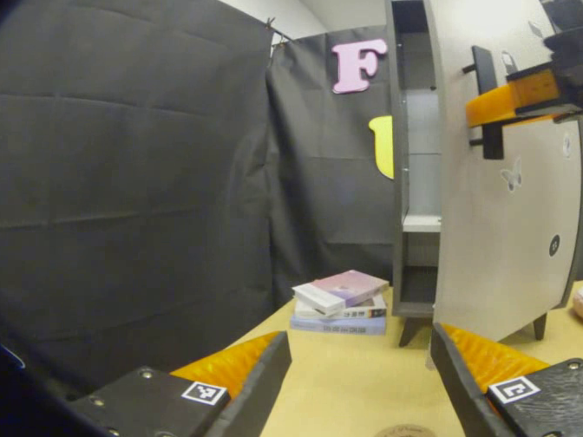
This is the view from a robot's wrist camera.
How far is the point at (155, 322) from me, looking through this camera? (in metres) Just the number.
0.89
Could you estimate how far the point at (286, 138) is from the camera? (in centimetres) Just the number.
122
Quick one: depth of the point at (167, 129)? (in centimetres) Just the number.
89
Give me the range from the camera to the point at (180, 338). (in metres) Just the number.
0.96
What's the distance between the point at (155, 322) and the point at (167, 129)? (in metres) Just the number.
0.79
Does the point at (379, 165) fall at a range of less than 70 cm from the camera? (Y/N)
N
